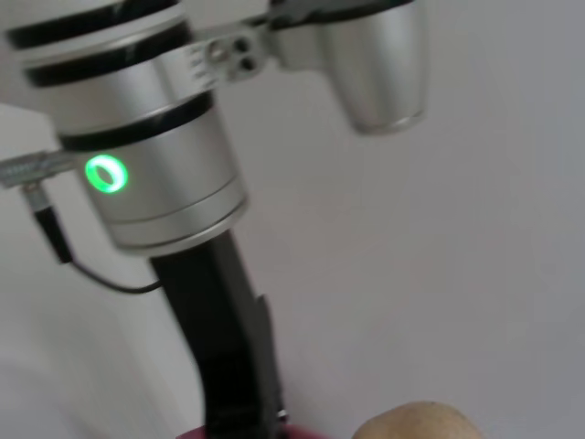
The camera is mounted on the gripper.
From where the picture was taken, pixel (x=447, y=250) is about 45.5 cm away.
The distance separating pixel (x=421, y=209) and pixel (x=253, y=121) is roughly 20.6 cm.
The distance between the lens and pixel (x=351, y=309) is 50.6 cm.
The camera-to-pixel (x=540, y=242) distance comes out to 41.4 cm.
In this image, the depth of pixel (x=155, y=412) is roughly 43.1 cm.
